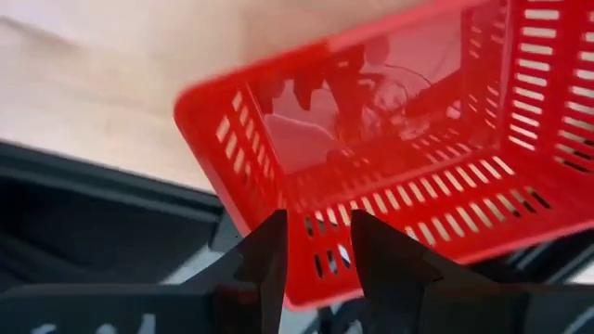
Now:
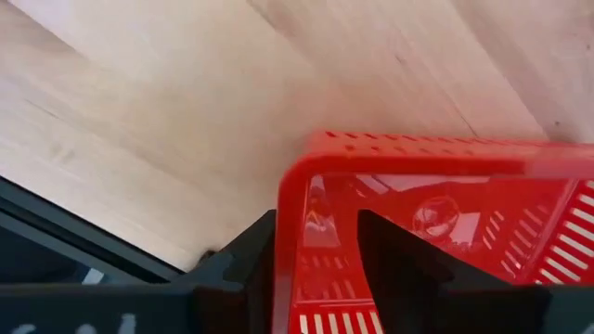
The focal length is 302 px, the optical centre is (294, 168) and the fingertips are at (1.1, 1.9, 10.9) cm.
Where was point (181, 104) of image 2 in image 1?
[169, 60]
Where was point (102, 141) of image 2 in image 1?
[124, 108]
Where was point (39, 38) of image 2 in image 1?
[45, 47]
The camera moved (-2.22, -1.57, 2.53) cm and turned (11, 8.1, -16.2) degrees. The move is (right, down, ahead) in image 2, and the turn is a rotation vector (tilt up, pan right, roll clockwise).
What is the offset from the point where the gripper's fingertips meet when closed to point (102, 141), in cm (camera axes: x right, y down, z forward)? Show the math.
Same point in image 1: (124, 108)
Lens distortion: small
Corrected for the turn = (124, 108) rotated by (-11, -8.1, 16.2) degrees = (88, 110)
Shift in y = 110 - 141 = -31 px
Pixels from centre = 110 - 168 = -58 px
Depth = (focal length * move down - pixels from centre * move ahead) / shift = (302 * (-1.57) - (-58) * 2.53) / (-31) = (-474.14 - (-146.74)) / (-31) = -327.4 / (-31) = 10.6 cm
Right of the camera = (x - centre x) * depth / focal length = (102 - 294) * 10.6 / 302 = -6.7 cm
Down from the camera = (y - centre y) * depth / focal length = (141 - 168) * 10.6 / 302 = -0.9 cm
From the fingertips = (right, down, depth) - fingertips = (-6.7, -0.9, 10.6) - (1.1, 1.9, 10.9) = (-7.8, -2.8, -0.3) cm
If I closed now, would that point be between the fingertips? no
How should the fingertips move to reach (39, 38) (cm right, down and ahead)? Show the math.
Same point in image 1: (45, 47)
Lens distortion: small, but the shift is too small to rely on once the turn is undone
Estimated depth: about 9.0 cm
Right of the camera = (x - centre x) * depth / focal length = (39 - 294) * 9.0 / 302 = -7.6 cm
Down from the camera = (y - centre y) * depth / focal length = (38 - 168) * 9.0 / 302 = -3.9 cm
From the fingertips = (right, down, depth) - fingertips = (-7.6, -3.9, 9.0) - (1.1, 1.9, 10.9) = (-8.7, -5.8, -1.9) cm
If I closed now, would that point be between the fingertips? no
